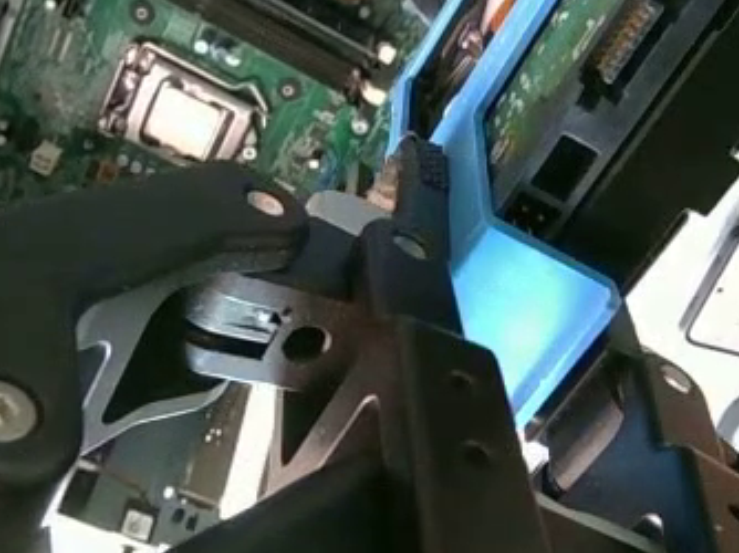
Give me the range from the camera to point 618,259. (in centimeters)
12.7 cm

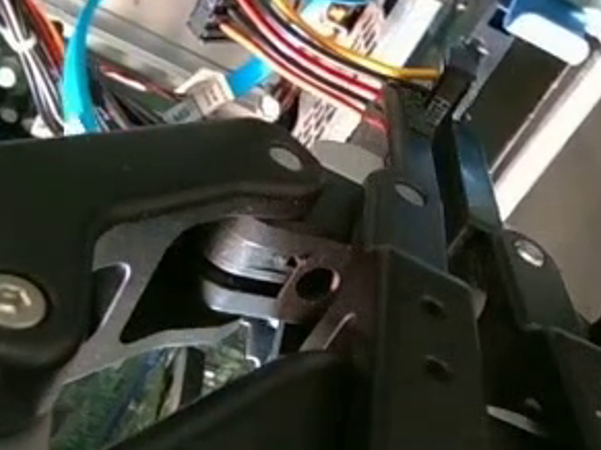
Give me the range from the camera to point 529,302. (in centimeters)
11.2 cm

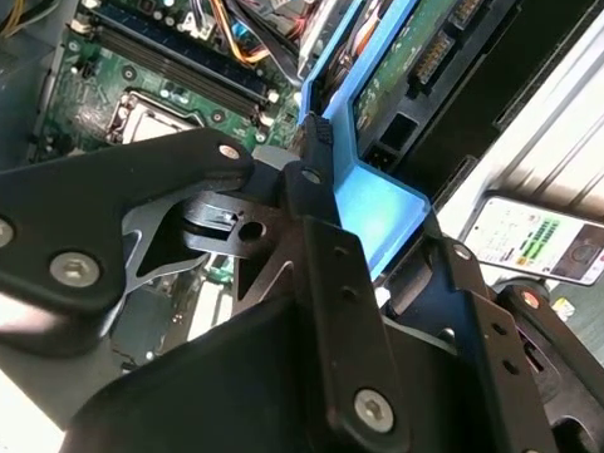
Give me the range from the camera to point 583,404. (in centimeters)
9.3 cm

